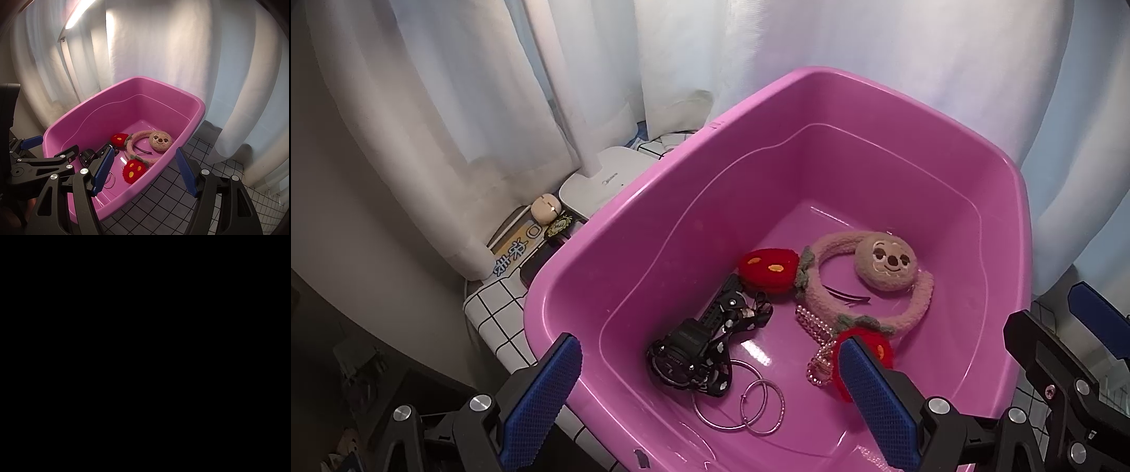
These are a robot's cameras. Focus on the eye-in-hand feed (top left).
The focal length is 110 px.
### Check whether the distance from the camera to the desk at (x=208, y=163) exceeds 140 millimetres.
Yes.

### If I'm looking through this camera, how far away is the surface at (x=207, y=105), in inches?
9.5 inches.

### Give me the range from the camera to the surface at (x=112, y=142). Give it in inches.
14.1 inches.

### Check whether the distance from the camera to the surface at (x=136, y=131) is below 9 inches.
No.

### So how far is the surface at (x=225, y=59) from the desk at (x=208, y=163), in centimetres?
31.9 centimetres.

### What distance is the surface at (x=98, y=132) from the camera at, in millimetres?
331 millimetres.

